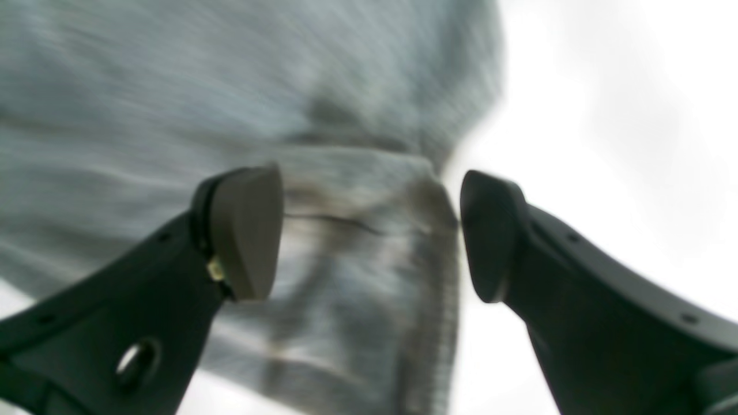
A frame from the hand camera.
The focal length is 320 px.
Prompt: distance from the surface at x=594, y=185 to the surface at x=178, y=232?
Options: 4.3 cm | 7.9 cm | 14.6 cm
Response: 14.6 cm

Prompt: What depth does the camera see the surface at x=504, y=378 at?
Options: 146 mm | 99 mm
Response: 146 mm

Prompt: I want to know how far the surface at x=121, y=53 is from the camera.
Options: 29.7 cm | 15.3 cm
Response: 15.3 cm

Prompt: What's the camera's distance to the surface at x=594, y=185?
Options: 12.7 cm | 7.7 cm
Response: 12.7 cm

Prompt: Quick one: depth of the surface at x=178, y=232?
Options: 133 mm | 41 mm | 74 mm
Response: 74 mm

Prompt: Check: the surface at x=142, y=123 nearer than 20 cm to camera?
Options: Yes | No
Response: Yes

